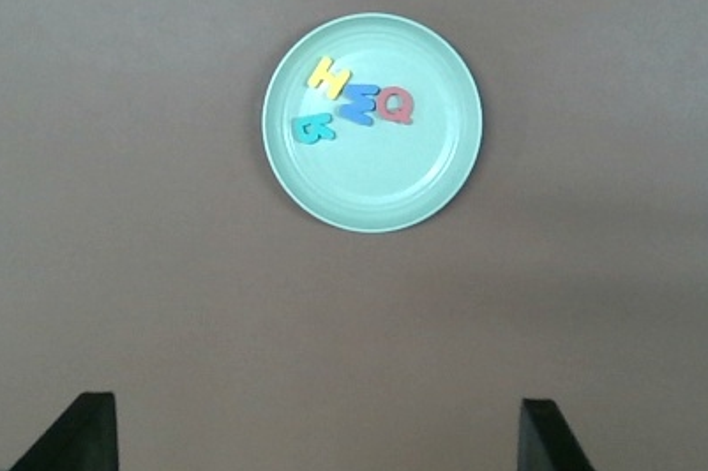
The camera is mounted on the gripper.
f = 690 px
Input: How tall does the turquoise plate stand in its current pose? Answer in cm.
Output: 2.1 cm
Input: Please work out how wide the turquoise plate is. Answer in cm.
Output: 19.9 cm
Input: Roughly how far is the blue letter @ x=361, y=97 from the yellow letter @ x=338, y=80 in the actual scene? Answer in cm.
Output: 2.7 cm
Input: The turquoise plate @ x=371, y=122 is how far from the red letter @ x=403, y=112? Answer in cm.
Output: 3.1 cm
